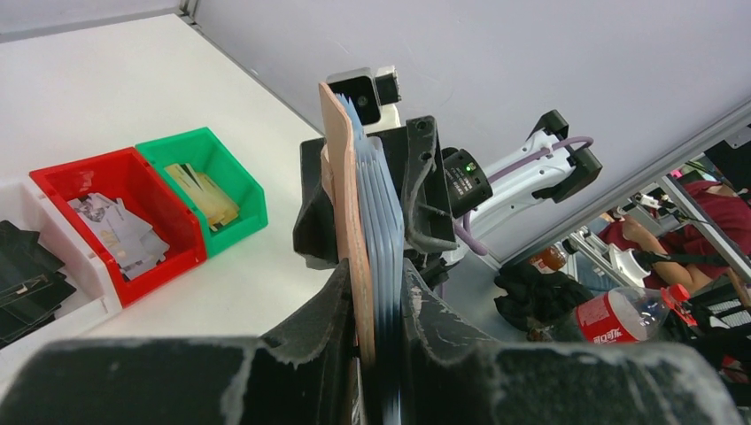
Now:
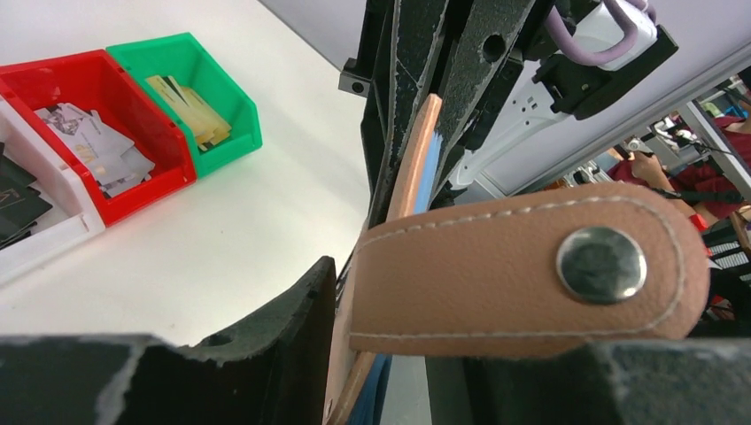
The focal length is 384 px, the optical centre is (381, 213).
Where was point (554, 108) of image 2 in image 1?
[535, 195]
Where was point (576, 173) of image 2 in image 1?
[565, 241]
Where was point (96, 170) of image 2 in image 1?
[117, 253]
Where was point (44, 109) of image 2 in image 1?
[76, 199]
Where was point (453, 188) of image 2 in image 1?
[447, 264]
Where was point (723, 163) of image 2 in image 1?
[703, 230]
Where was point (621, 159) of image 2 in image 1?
[612, 221]
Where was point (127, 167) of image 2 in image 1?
[144, 250]
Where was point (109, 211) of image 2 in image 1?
[127, 292]
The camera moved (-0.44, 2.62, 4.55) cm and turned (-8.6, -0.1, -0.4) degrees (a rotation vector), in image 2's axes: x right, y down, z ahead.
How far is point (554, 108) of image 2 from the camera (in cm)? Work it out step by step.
Match in image 1: (535, 195)
Lens distortion: small
Without the rotation = (535, 195) rotated by (8.6, 0.1, 0.4) degrees = (539, 137)
Parallax in y = 137 − 108 = 29 px
Pixels from centre = 137 − 213 = -76 px
Depth = (focal length × move down − pixels from centre × move ahead) / parallax = (384 × 2.62 − (-76) × 4.55) / 29 = (1006.08 − (-345.8)) / 29 = 1351.88 / 29 = 46.6 cm
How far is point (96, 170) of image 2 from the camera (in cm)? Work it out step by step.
Match in image 1: (117, 253)
Lens distortion: small
Without the rotation = (117, 253) rotated by (8.6, 0.1, 0.4) degrees = (119, 193)
Parallax in x = 119 − 96 = 23 px
Pixels from centre = 119 − 381 = -262 px
Depth = (focal length × move right − pixels from centre × move ahead) / parallax = (384 × (-0.44) − (-262) × 4.55) / 23 = (-168.96 − (-1192.1)) / 23 = 1023.14 / 23 = 44.5 cm
